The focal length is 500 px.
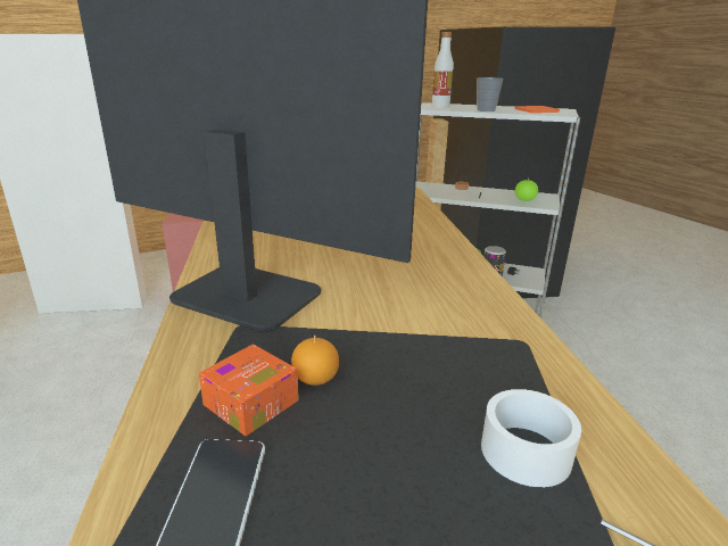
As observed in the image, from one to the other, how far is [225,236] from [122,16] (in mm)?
367

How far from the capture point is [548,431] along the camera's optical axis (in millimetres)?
570

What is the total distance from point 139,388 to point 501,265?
1.427m

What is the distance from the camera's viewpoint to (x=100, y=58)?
2.641 ft

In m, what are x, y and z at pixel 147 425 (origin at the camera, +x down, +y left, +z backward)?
(0.178, 0.252, -0.573)

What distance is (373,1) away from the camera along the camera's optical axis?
58.2 centimetres

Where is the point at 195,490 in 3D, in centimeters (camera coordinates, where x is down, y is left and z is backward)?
(21.1, 16.4, -48.0)

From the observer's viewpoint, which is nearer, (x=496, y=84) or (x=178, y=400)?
(x=178, y=400)

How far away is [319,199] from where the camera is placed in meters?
0.717

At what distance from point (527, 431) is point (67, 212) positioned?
79.35 inches

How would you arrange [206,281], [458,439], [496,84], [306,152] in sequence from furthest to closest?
[496,84] → [206,281] → [306,152] → [458,439]

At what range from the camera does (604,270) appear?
2.706 m

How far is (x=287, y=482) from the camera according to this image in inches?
19.82

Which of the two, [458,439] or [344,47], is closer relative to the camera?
[458,439]

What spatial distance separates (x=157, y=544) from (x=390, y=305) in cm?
51.2

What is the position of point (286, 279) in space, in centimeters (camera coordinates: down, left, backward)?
(1.1, 14.1, -90.5)

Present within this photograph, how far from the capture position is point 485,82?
159.0 centimetres

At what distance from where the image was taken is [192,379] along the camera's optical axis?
0.654 meters

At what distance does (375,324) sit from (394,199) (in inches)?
8.69

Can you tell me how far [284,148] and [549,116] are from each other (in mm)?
1122

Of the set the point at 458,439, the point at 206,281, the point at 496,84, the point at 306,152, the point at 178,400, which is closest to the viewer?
the point at 458,439

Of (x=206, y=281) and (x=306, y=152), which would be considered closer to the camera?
(x=306, y=152)

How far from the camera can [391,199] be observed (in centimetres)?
66.6
